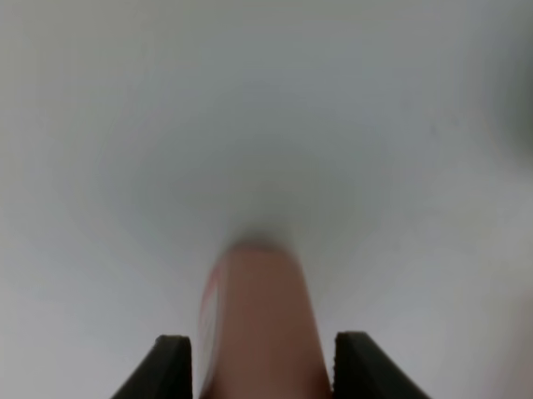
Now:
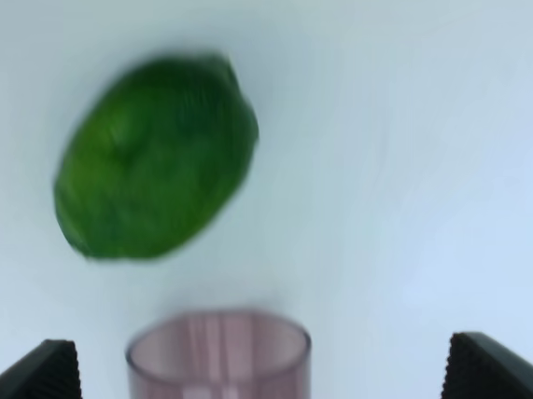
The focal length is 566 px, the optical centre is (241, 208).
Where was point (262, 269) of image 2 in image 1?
out of view
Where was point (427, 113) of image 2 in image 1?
out of view
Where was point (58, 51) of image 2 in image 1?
out of view
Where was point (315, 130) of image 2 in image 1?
out of view
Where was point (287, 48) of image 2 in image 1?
out of view
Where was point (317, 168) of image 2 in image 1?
out of view
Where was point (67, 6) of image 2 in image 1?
out of view
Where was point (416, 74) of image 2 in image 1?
out of view
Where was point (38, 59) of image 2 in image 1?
out of view
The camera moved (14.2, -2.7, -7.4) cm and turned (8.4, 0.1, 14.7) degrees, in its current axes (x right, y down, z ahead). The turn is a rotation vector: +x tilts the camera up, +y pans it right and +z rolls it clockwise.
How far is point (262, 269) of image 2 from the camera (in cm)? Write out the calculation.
Same point in image 1: out of view, so can't triangulate
Estimated depth: about 23.8 cm
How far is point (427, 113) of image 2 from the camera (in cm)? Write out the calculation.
Same point in image 1: out of view, so can't triangulate
Estimated depth: about 23.3 cm
